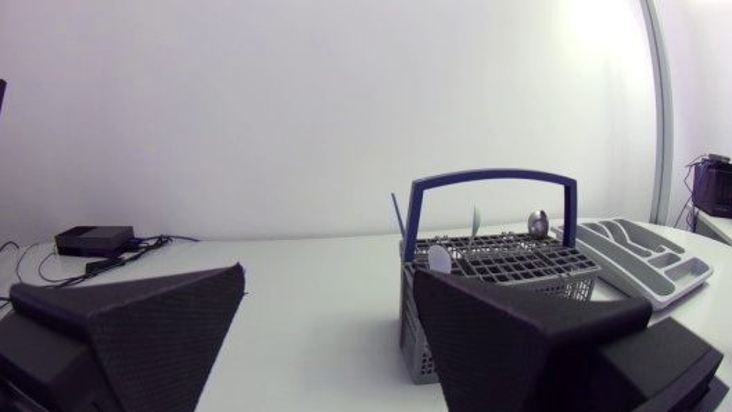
Input: Hey, which is nearer the camera, pixel (474, 257) or pixel (279, 190)? Tell me briefly.
Output: Should be pixel (474, 257).
Input: Could you figure out which of pixel (128, 28) and pixel (556, 160) is farther away? Tell me briefly.
Output: The more distant is pixel (556, 160).
Input: Camera-to-pixel (411, 348) range? Tell me briefly.
Output: That's 30.8 cm.
